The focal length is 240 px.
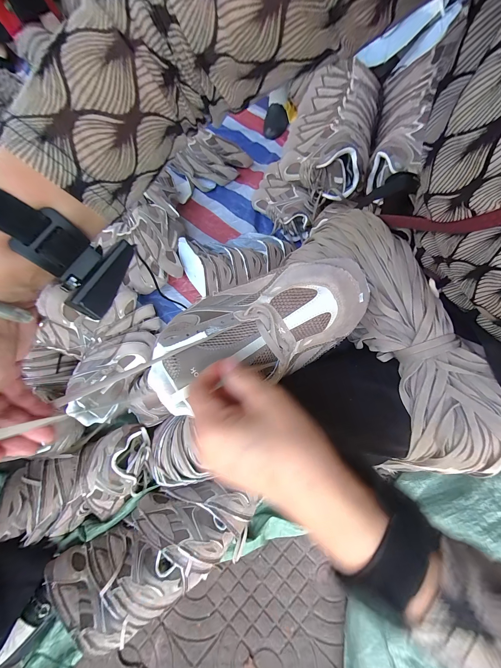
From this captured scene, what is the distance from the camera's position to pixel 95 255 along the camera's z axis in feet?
0.64

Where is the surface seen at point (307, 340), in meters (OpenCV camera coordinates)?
(0.066, 0.008, 0.282)

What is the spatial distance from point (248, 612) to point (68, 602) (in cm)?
42.4

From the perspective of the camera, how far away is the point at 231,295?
0.30 metres

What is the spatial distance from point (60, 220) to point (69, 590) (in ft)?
2.63

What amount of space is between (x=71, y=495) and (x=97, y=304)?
24.45 inches

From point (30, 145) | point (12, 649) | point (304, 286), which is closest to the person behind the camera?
point (30, 145)

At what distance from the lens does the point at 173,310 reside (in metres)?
0.84

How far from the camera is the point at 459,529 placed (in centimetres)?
55.2

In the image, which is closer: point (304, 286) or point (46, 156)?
point (46, 156)

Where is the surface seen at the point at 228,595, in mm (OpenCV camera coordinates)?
(-57, 684, 636)

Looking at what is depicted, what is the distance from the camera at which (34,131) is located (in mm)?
137

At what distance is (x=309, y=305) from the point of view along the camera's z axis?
0.25m

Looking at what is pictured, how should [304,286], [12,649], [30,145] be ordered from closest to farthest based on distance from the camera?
[30,145], [304,286], [12,649]

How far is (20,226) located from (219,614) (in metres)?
0.92

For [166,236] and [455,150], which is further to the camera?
[166,236]

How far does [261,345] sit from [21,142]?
0.22 meters

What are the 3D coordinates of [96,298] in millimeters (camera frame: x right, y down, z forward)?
(-127, -29, 201)

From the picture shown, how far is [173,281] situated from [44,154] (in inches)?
30.56

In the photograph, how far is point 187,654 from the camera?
604 mm

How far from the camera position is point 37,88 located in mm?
138

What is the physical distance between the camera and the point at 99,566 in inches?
21.61
